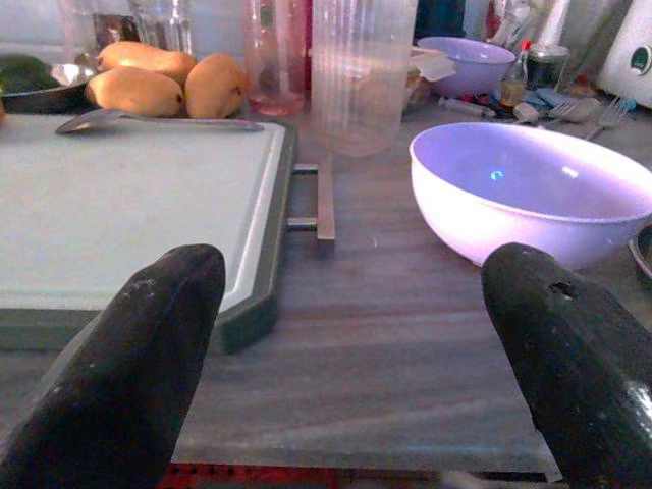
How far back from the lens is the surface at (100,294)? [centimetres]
19.2

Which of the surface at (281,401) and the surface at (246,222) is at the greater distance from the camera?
surface at (246,222)

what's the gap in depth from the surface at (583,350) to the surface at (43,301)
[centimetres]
12.2

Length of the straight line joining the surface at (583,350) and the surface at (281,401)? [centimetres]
13.5

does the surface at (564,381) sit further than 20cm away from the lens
No

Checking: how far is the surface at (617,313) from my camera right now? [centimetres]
6.8

